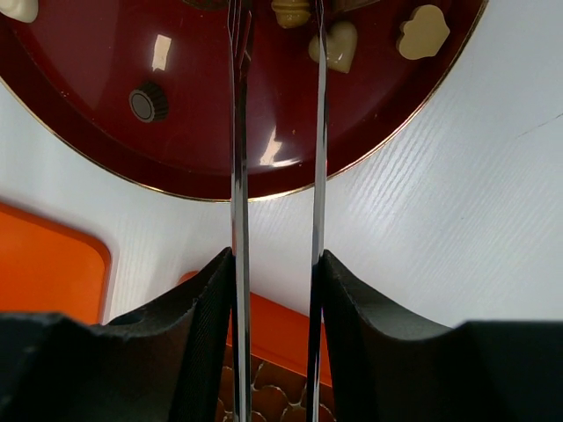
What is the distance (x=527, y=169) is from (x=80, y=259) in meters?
0.36

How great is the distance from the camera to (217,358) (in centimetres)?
9.6

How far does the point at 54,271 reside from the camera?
313mm

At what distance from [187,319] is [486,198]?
236mm

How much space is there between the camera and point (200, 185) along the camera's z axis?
0.790 feet

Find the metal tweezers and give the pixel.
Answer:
(238, 176)

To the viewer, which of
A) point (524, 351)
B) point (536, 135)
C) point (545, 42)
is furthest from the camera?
point (536, 135)

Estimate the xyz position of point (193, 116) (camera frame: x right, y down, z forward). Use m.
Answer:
(-0.060, -0.063, 0.231)

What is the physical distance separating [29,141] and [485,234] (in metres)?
0.35

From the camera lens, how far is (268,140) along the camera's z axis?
233mm

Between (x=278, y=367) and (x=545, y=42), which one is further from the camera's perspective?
(x=278, y=367)

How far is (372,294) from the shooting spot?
0.09m

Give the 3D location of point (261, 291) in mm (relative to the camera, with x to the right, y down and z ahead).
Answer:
(-18, 70, 299)

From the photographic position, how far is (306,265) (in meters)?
0.28

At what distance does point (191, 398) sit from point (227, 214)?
20.0cm

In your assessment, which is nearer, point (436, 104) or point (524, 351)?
point (524, 351)

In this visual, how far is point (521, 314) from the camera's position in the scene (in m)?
0.28

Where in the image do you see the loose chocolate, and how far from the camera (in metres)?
(333, 47), 0.195 metres

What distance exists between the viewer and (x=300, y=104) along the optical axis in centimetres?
22.1

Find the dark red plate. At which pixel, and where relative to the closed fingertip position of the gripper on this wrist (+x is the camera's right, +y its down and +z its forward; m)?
[106,150], offset (-0.119, -0.059, 0.087)
